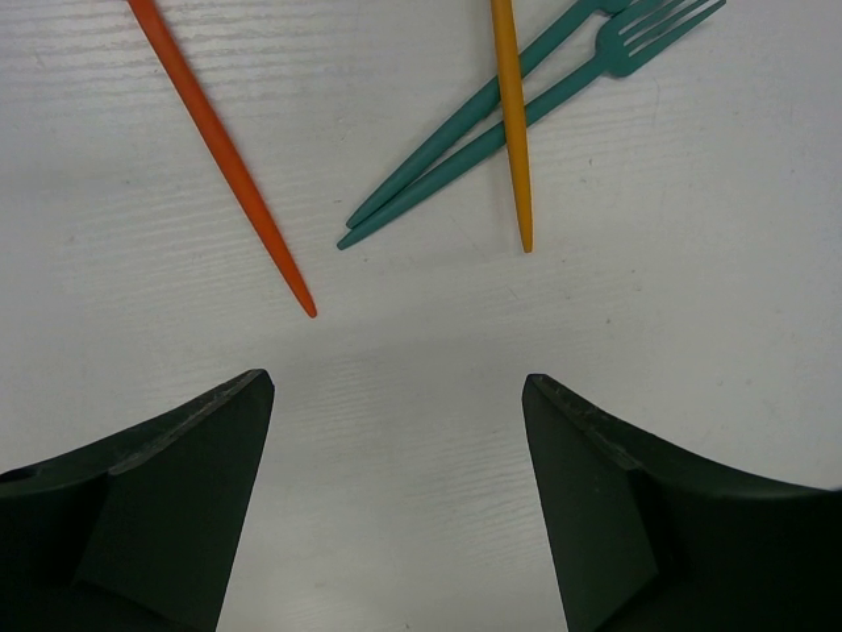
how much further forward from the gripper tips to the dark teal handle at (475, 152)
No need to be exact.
103 mm
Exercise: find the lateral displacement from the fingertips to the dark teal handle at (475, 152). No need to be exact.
right 29 mm
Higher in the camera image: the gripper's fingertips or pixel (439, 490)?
the gripper's fingertips
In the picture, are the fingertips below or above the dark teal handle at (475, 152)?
below
